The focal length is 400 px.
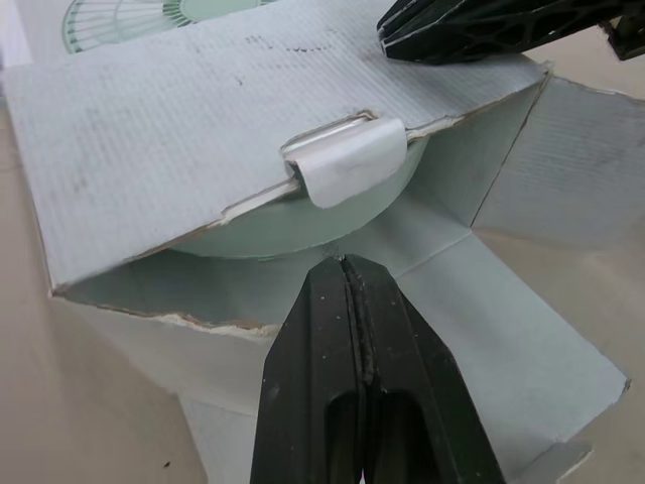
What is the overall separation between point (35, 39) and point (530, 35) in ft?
0.517

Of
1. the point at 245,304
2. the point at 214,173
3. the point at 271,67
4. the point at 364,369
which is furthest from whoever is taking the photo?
the point at 245,304

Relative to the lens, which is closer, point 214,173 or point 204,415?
point 214,173

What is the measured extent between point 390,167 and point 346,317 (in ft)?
0.168

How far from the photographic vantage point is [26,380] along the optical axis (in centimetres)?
14.5

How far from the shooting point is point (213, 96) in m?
0.115

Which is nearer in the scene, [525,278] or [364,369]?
[364,369]

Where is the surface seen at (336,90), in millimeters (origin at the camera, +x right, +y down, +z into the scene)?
(4, -45, 117)

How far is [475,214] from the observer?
0.173m

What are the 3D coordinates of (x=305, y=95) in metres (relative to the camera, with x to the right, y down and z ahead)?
(-0.005, -0.043, 0.116)

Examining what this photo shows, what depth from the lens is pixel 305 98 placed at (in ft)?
0.378

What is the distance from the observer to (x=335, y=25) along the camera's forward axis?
0.137 m

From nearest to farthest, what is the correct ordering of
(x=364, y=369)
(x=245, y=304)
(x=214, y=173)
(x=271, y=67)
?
1. (x=364, y=369)
2. (x=214, y=173)
3. (x=271, y=67)
4. (x=245, y=304)

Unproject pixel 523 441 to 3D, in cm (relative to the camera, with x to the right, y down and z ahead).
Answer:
(6.6, 6.6, 13.0)

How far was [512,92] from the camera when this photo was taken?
11.9 cm

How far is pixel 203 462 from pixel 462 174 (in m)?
0.145

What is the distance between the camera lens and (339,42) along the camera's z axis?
131mm

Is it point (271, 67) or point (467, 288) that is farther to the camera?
point (467, 288)

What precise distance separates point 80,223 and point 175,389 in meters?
0.078

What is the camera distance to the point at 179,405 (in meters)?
0.139

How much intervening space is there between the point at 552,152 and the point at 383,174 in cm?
7.7

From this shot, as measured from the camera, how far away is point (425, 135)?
10.9cm

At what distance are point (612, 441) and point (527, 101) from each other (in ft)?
0.378
